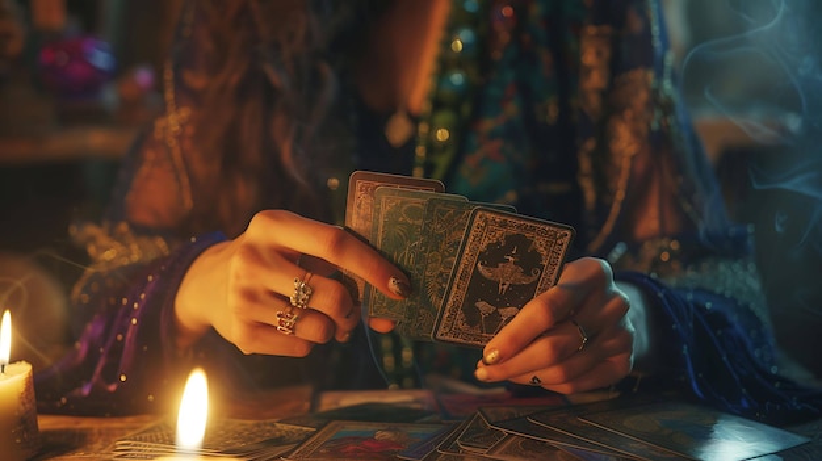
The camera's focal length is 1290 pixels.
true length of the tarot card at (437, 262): 9 cm
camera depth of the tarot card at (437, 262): 82 cm
